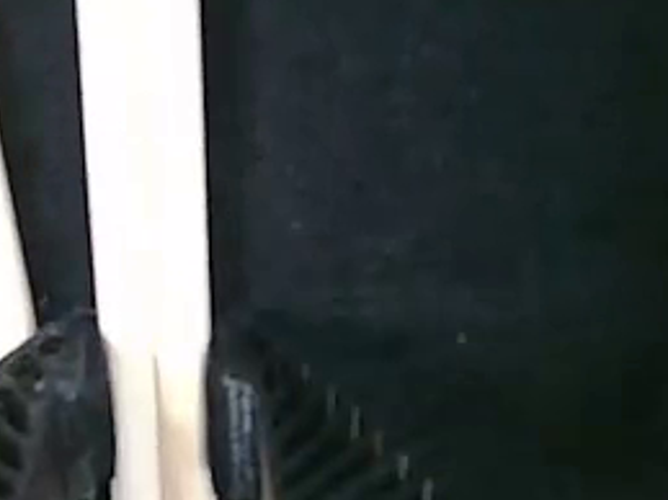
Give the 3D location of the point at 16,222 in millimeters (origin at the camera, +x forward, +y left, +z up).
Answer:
(119, 33, 3)

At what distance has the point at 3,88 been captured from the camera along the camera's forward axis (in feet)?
0.376

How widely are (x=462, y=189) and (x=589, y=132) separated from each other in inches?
0.57

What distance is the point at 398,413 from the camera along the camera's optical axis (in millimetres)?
133

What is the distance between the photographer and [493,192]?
0.415 feet

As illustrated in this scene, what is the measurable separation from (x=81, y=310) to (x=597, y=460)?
62 millimetres

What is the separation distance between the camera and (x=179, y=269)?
122 mm

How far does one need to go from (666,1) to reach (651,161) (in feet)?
0.055

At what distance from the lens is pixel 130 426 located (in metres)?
0.123

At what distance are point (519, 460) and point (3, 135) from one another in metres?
0.069

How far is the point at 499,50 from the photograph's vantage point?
122 mm

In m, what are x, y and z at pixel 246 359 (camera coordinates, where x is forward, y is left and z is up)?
(0.117, 0.009, -0.011)

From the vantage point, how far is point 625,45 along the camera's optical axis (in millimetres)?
123

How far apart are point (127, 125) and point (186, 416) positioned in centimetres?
3.2

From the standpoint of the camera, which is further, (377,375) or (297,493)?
(377,375)

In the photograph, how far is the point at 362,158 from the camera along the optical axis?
12.3 cm

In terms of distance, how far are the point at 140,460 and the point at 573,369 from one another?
1.94 inches

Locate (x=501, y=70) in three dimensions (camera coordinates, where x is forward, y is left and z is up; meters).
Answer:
(0.122, -0.017, 0.019)

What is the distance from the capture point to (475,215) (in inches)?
5.00
